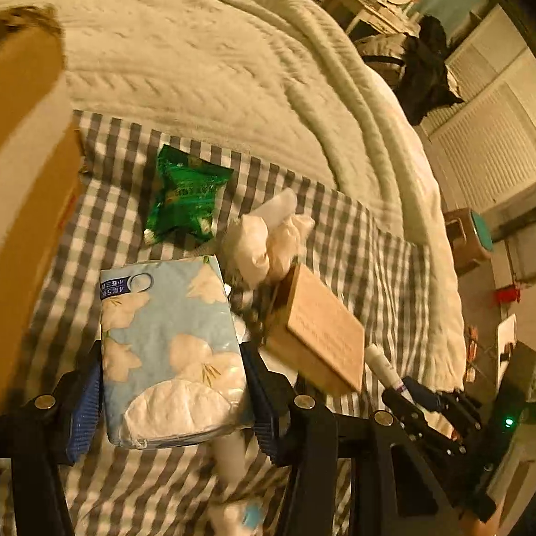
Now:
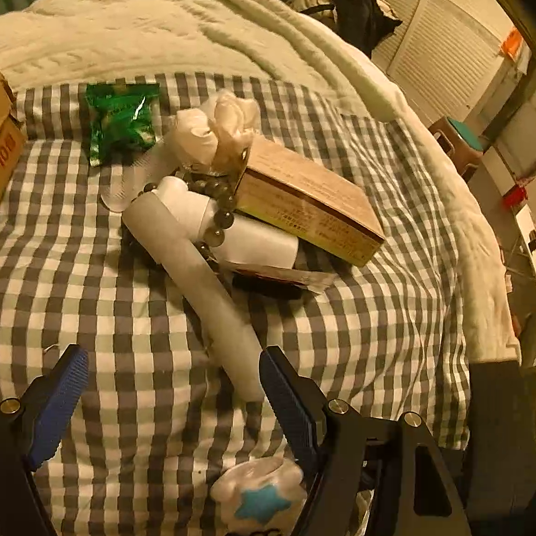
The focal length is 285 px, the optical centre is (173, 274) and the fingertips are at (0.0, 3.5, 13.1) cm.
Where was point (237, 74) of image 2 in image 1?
[307, 176]
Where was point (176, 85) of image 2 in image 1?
[248, 172]
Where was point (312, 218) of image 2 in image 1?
[315, 367]
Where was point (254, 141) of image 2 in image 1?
[299, 279]
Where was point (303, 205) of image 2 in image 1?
[314, 359]
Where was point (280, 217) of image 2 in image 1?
[293, 357]
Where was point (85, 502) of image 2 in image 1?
[84, 513]
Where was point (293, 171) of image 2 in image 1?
[319, 325]
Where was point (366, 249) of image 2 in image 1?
[342, 391]
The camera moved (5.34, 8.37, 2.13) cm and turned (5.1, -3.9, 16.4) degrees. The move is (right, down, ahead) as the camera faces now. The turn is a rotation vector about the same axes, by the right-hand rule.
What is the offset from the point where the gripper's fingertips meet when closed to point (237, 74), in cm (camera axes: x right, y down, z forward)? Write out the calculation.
Match in image 1: (307, 176)
Lens distortion: too large to triangulate
Depth by eye ~ 22.6 cm
Right of the camera ~ 6.4 cm
Down from the camera ~ -19.8 cm
From the fingertips = (right, down, depth) - fingertips = (6.4, -19.8, 22.6) - (0.0, 3.5, 13.1) = (6.4, -23.3, 9.5) cm
Would closing now pinch that exact spot? no
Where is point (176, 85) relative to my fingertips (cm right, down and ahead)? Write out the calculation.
Match in image 1: (248, 172)
Lens distortion: too large to triangulate
Depth by eye ~ 21.4 cm
Right of the camera ~ 0.3 cm
Down from the camera ~ -16.9 cm
From the fingertips = (right, down, depth) - fingertips = (0.3, -16.9, 21.4) - (0.0, 3.5, 13.1) = (0.3, -20.4, 8.3) cm
Would closing now pinch that exact spot? no
